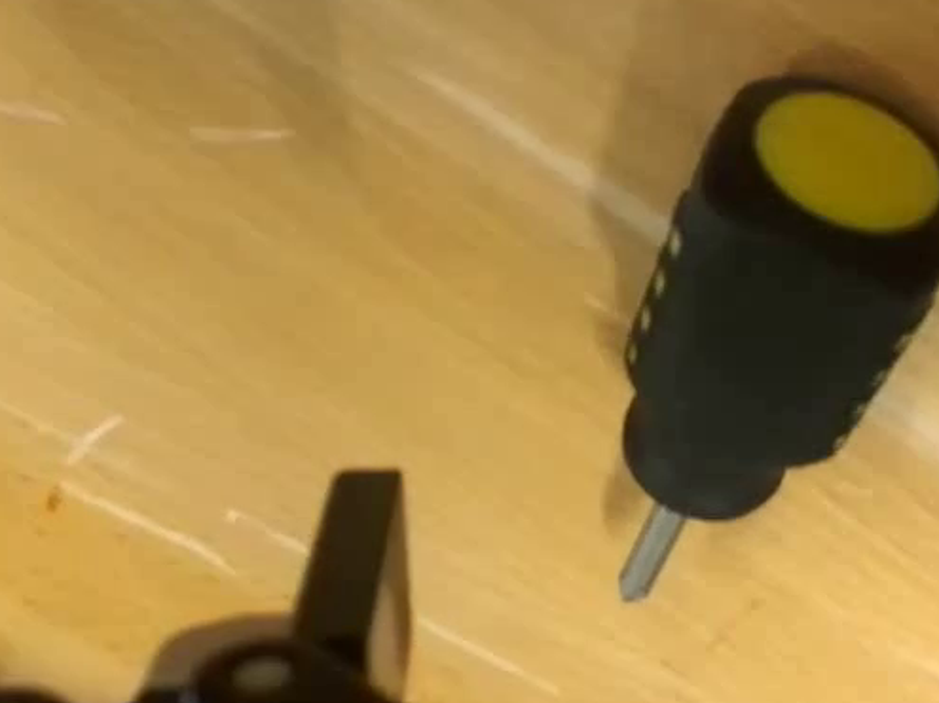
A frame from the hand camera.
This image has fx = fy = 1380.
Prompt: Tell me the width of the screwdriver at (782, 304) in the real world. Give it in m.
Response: 0.029 m

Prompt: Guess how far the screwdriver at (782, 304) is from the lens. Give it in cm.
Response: 14.9 cm

